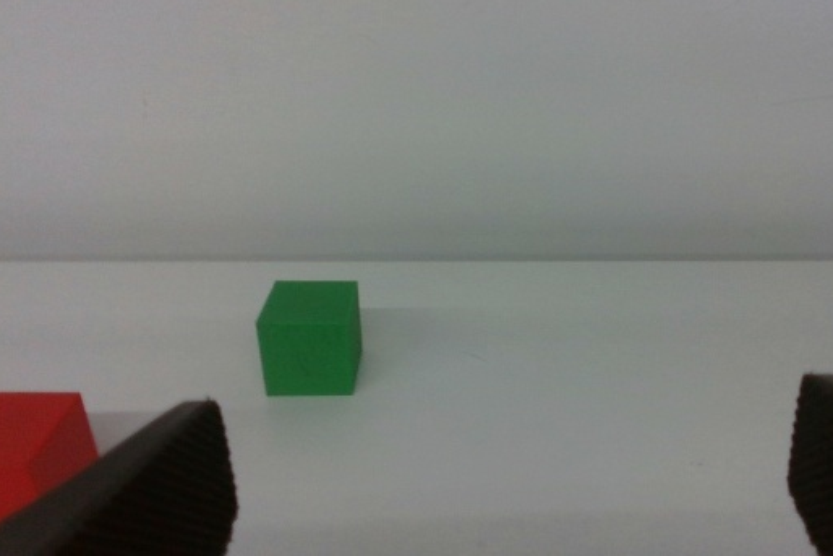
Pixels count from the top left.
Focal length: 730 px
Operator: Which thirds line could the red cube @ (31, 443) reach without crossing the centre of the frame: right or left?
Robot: Left
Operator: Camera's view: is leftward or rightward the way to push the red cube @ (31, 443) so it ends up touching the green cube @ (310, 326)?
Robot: Rightward
